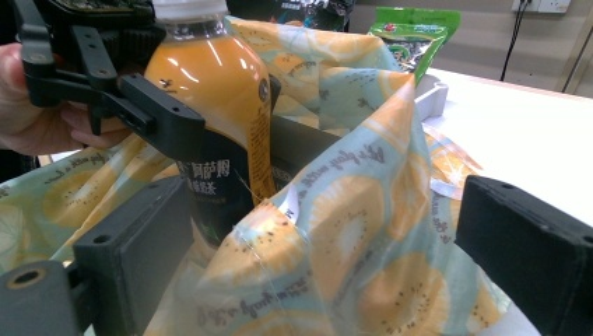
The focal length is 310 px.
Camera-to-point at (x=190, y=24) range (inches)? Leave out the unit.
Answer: 5.1
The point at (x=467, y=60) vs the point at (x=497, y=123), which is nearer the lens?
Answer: point at (x=497, y=123)
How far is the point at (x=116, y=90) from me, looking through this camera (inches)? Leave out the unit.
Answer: 5.1
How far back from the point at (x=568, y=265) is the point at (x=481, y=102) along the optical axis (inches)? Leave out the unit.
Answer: 12.6
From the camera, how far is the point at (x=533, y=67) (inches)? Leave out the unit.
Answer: 47.4
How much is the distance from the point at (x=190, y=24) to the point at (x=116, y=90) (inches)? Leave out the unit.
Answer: 1.7
